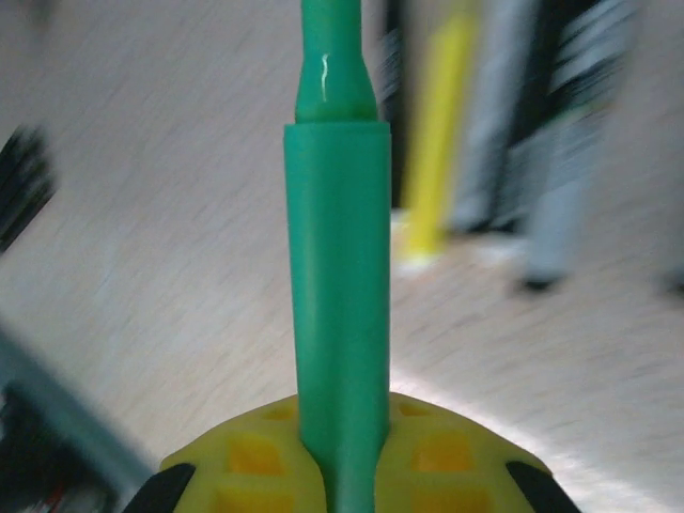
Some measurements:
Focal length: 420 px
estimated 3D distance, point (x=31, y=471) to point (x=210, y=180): 315mm
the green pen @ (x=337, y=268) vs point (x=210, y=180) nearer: the green pen @ (x=337, y=268)
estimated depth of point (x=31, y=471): 359mm
